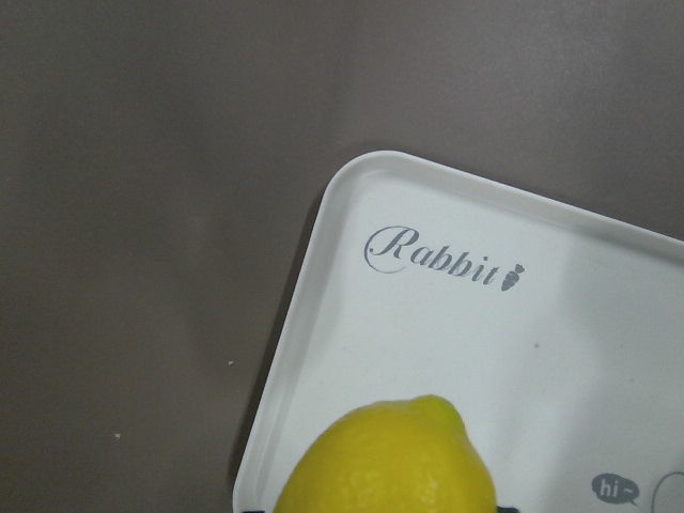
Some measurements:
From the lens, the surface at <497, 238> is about 274 millimetres away.
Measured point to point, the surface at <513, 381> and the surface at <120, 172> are 240 millimetres apart.
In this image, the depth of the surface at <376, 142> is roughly 271 millimetres.
